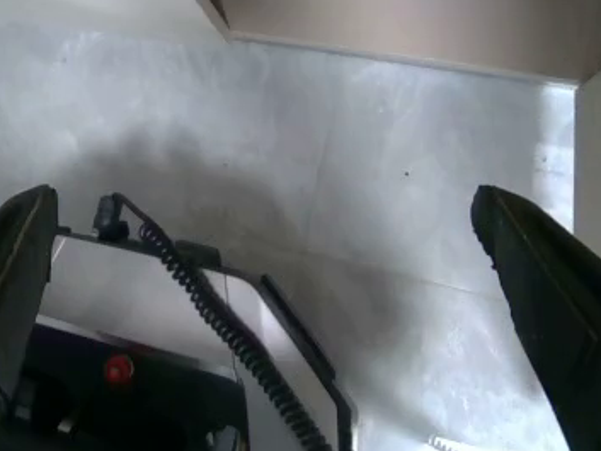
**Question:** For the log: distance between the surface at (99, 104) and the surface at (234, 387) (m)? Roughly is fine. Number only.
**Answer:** 0.49

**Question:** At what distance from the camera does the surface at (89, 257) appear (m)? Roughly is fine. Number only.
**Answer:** 0.54

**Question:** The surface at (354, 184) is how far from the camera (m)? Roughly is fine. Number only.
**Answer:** 0.75

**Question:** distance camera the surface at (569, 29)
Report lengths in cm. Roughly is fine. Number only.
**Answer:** 59

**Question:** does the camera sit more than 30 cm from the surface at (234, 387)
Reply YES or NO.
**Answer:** YES

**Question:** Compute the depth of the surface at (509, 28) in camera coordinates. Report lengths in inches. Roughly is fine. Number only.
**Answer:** 24

